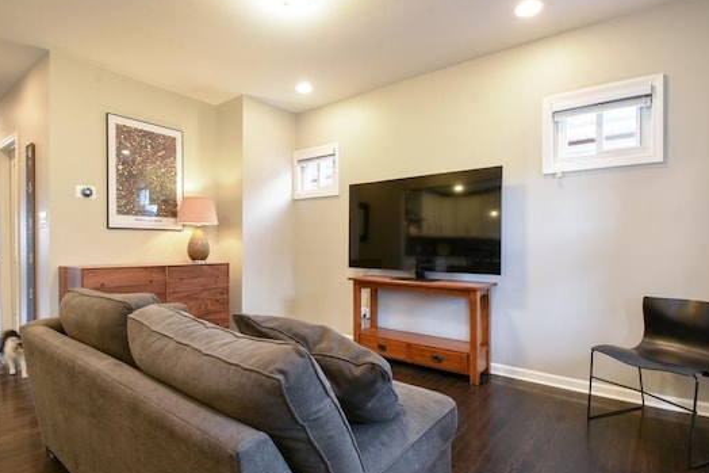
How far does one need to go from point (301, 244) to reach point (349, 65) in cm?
202

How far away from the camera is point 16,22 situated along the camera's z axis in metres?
2.69

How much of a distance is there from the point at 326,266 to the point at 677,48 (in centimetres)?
331

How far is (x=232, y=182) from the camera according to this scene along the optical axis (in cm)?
415

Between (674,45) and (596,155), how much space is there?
0.77 metres

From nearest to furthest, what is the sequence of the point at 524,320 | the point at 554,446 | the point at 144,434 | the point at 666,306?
the point at 144,434 < the point at 554,446 < the point at 666,306 < the point at 524,320

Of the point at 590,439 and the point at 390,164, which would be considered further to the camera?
the point at 390,164

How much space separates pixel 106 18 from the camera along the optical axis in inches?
105

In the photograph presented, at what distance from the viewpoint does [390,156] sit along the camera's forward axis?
3.88 m

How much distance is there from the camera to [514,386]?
2.95 m

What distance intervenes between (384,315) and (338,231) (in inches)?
41.1

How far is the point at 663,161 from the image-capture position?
262cm

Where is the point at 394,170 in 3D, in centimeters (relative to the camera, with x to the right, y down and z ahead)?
(38, -65, 385)

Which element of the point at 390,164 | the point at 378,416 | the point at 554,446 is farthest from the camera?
the point at 390,164

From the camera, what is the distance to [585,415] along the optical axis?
8.12 feet

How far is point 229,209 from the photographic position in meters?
4.17

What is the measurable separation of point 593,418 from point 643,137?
187 cm

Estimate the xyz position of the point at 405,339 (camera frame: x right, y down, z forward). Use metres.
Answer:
(0.44, 0.91, 3.37)

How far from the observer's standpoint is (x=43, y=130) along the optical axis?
316 cm

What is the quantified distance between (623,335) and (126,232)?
4.16m

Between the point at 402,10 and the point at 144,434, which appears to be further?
the point at 402,10

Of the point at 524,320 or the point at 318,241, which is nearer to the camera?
the point at 524,320

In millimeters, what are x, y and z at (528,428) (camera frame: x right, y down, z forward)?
(1027, 1143, 2293)
